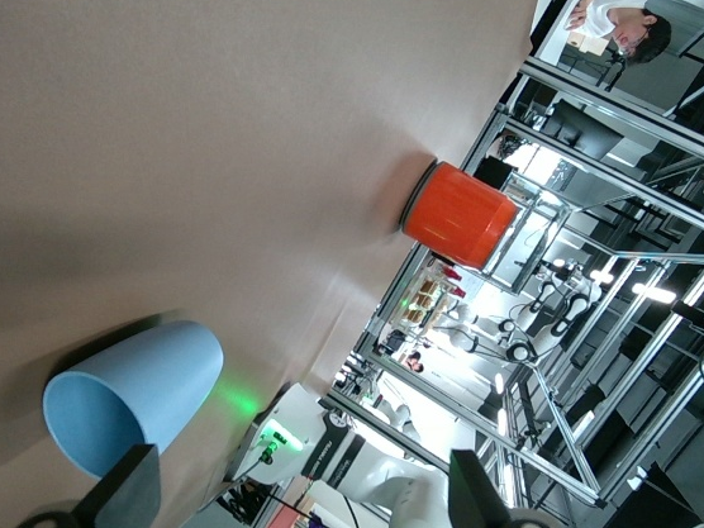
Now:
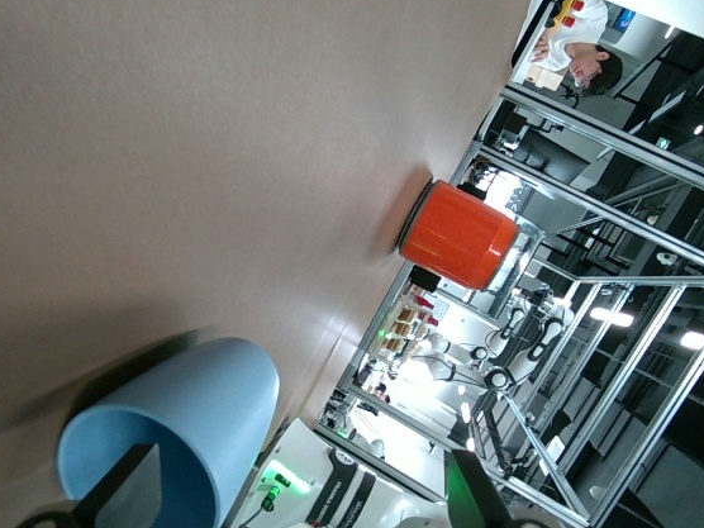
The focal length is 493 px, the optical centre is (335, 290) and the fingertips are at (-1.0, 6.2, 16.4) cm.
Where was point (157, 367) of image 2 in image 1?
[121, 343]
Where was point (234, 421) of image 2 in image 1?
[170, 387]
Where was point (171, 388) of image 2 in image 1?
[124, 361]
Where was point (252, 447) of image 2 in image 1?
[184, 411]
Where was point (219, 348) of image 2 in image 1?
[170, 330]
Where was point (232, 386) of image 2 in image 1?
[174, 361]
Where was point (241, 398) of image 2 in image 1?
[178, 372]
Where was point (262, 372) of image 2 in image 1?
[202, 351]
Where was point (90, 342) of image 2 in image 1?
[62, 325]
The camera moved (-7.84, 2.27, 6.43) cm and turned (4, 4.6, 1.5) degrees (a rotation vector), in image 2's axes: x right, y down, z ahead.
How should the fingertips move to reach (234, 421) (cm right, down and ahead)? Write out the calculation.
Same point in image 1: (170, 387)
Lens distortion: small
Without the rotation = (170, 387) rotated by (-4, -4.6, -1.5) degrees = (125, 432)
Disparity in x = 125 − 234 = -109 px
Pixels from centre = 125 − 335 = -210 px
Depth = (focal length × move right − pixels from centre × move ahead) / disparity = (493 × (-7.84) − (-210) × 6.43) / (-109) = (-3865.12 − (-1350.3)) / (-109) = -2514.82 / (-109) = 23.1 cm
Right of the camera = (x − centre x) × depth / focal length = (234 − 335) × 23.1 / 493 = -4.7 cm
Down from the camera = (y − centre y) × depth / focal length = (421 − 290) × 23.1 / 493 = 6.1 cm
Offset = (right, down, depth) − fingertips = (-4.7, 6.1, 23.1) − (-1.0, 6.2, 16.4) = (-3.7, -0.1, 6.7) cm
Would the fingertips close on that exact spot? no
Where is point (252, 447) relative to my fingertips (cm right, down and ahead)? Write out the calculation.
Same point in image 1: (184, 411)
Lens distortion: small
Without the rotation = (184, 411) rotated by (-4, -4.6, -1.5) degrees = (140, 457)
Disparity in x = 140 − 252 = -112 px
Pixels from centre = 140 − 335 = -195 px
Depth = (focal length × move right − pixels from centre × move ahead) / disparity = (493 × (-7.84) − (-195) × 6.43) / (-112) = (-3865.12 − (-1253.85)) / (-112) = -2611.27 / (-112) = 23.3 cm
Right of the camera = (x − centre x) × depth / focal length = (252 − 335) × 23.3 / 493 = -3.9 cm
Down from the camera = (y − centre y) × depth / focal length = (447 − 290) × 23.3 / 493 = 7.4 cm
Offset = (right, down, depth) − fingertips = (-3.9, 7.4, 23.3) − (-1.0, 6.2, 16.4) = (-2.9, 1.2, 6.9) cm
Would the fingertips close on that exact spot? no
